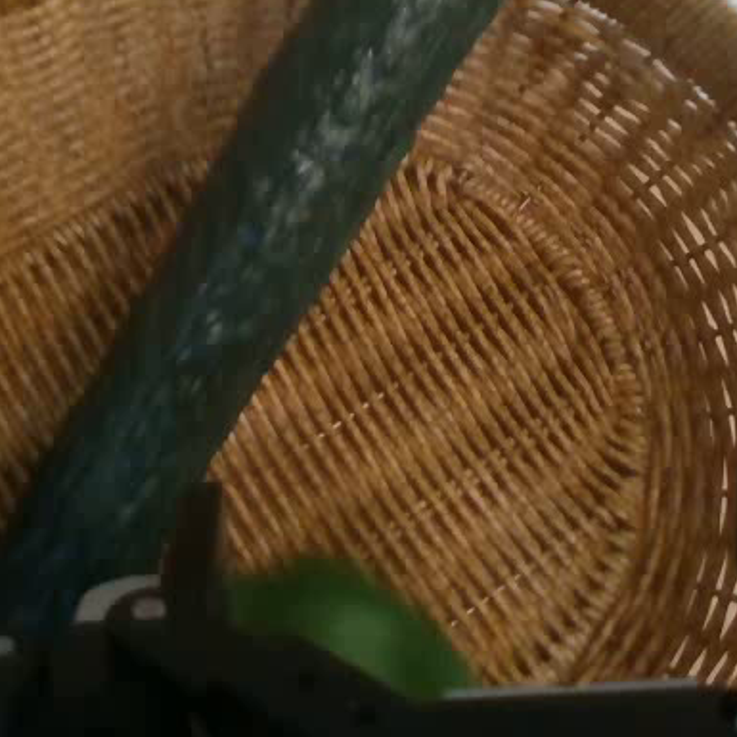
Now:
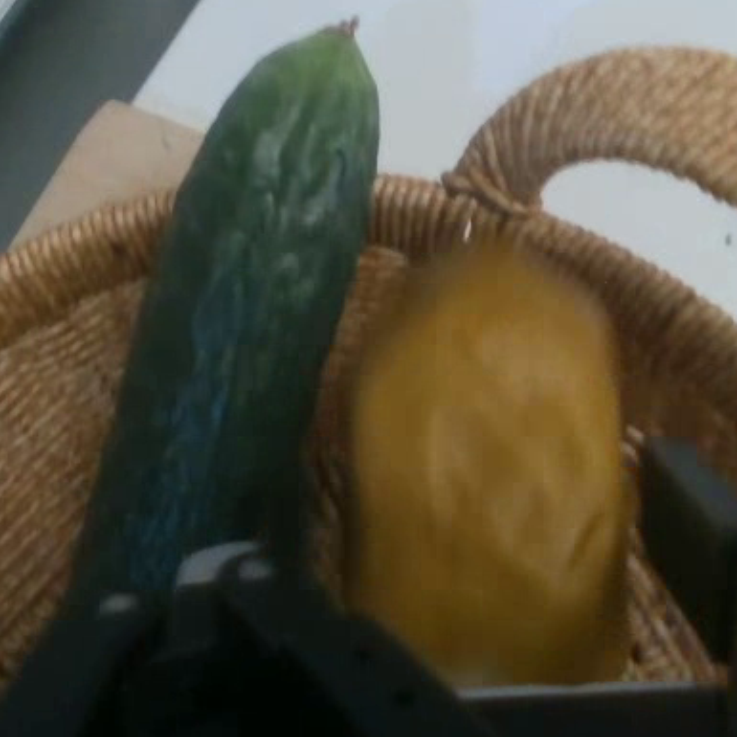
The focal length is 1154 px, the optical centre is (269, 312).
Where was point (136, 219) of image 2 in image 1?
out of view
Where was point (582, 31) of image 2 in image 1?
out of view
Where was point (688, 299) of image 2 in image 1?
out of view
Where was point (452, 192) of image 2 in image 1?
out of view
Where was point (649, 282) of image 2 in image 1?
out of view
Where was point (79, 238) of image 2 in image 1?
out of view
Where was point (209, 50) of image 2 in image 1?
out of view
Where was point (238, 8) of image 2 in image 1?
out of view
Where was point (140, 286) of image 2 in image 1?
out of view
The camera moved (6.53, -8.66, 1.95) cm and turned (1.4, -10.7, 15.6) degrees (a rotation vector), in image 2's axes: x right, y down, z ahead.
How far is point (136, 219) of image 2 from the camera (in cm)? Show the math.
Match in image 1: out of view, so can't triangulate
Estimated depth ≈ 26.6 cm
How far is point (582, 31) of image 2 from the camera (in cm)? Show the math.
Match in image 1: out of view, so can't triangulate
Estimated depth ≈ 34.7 cm
